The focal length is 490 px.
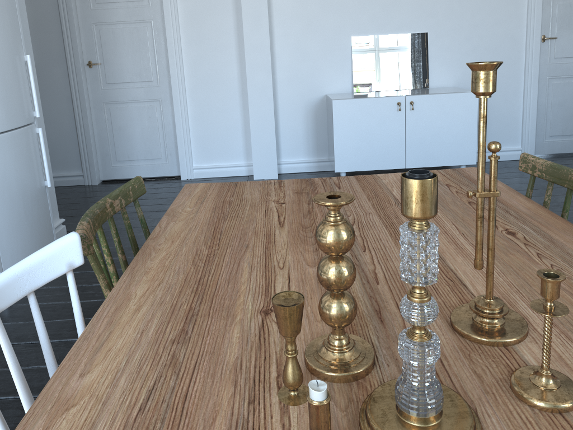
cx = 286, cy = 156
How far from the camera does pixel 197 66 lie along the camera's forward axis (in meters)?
4.52

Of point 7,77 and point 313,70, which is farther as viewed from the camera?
point 313,70

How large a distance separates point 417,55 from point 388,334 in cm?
406

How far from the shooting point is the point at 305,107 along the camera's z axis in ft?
15.1

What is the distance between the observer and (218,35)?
4.46 metres

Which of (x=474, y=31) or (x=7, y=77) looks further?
(x=474, y=31)

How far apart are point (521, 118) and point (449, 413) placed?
463 centimetres

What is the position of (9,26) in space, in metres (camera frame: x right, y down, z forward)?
(-1.51, -0.71, 2.68)

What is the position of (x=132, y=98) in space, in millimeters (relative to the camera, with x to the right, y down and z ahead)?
(-1445, -543, 4620)

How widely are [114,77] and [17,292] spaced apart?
13.3 feet

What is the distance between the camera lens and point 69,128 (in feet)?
15.1

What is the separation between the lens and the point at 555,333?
0.74 meters

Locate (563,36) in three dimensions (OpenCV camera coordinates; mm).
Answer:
(2569, -1107, 4566)

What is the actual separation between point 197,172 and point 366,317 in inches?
158

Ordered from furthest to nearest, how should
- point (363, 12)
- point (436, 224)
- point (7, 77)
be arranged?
point (363, 12) > point (7, 77) > point (436, 224)

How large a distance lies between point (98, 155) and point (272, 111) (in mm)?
1757

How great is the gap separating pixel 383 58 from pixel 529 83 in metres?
1.39

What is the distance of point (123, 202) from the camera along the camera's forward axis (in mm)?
1309

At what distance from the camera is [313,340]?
2.42 ft

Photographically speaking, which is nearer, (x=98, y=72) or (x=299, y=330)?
(x=299, y=330)

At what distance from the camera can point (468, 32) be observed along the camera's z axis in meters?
4.49

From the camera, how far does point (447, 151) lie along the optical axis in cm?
415

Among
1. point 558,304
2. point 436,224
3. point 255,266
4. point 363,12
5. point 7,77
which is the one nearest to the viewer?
point 558,304
